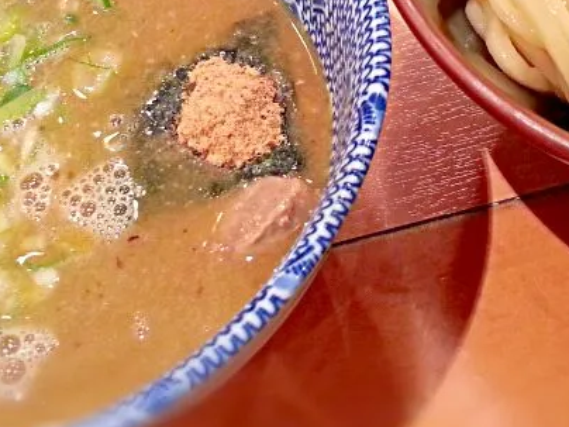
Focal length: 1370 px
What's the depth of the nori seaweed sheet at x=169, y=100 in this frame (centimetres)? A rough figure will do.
33
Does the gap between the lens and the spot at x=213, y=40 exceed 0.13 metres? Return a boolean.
True
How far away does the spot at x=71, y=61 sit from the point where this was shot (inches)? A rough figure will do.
13
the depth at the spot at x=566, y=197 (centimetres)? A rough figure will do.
33
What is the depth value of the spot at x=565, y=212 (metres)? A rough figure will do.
0.33
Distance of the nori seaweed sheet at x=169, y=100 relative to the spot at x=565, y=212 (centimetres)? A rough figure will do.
10
